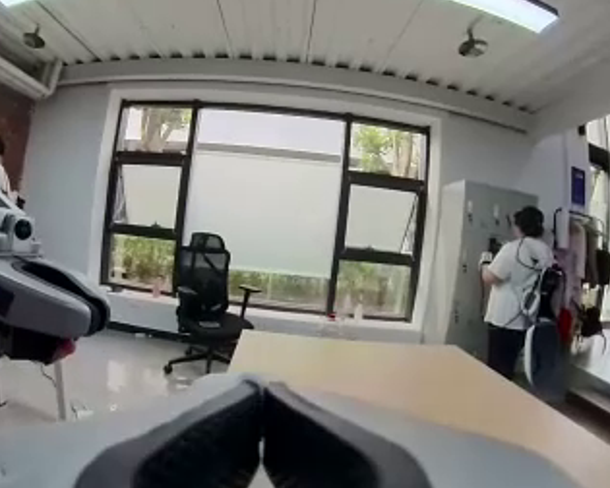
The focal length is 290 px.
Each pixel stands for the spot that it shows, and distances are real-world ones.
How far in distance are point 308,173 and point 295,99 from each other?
2.688 ft

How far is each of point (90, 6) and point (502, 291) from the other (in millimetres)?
4022

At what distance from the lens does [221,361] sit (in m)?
2.412

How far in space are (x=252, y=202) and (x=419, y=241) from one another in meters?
1.952

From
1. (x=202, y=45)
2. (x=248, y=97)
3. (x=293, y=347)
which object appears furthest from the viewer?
(x=248, y=97)

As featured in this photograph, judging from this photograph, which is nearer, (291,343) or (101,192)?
(291,343)

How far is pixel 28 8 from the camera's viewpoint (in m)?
1.418

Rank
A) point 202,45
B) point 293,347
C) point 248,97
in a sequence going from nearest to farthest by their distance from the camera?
point 293,347 < point 202,45 < point 248,97

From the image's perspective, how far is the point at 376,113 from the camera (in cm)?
311.9

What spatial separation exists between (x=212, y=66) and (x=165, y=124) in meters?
0.907

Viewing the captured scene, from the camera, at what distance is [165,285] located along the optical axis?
10.146 feet

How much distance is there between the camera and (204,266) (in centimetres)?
256.2

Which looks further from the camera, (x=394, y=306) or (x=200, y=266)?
(x=394, y=306)

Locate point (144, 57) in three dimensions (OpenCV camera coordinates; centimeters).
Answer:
(-170.7, -207.7, 256.0)

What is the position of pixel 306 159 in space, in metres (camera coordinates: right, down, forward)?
(0.033, -0.948, 3.220)

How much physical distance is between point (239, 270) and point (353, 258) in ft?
4.237

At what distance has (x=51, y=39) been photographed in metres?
1.938

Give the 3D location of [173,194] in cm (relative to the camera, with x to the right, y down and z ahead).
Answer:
(-149.5, -56.9, 308.2)

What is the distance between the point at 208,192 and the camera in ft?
10.228

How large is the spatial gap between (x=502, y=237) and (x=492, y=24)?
1839 millimetres

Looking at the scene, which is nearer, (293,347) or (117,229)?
(293,347)

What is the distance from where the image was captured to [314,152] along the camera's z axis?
3226mm

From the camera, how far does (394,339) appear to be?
3.033m
